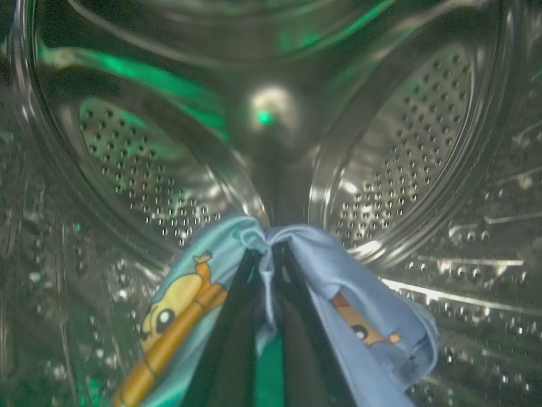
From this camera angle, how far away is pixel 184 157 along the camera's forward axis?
1.120 ft

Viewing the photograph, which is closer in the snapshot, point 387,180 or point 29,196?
point 29,196

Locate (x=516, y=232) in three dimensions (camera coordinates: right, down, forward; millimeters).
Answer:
(244, 29, 264)

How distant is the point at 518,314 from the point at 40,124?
19.73 inches

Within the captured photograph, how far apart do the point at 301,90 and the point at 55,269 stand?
1.013 ft

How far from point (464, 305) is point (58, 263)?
417 mm

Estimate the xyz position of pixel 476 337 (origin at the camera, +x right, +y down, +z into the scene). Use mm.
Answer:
(195, 127, 250)

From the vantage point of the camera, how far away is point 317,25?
271mm

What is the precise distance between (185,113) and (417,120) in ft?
0.889

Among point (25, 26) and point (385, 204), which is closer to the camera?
point (25, 26)

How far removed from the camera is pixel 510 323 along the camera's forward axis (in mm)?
234

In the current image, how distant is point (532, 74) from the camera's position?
263mm

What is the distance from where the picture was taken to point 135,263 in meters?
0.359

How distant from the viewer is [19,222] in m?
0.256

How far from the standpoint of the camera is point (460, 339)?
25.9 cm

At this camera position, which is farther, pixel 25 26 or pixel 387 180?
pixel 387 180

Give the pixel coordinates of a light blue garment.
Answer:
(344, 316)

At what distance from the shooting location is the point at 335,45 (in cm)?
28.2
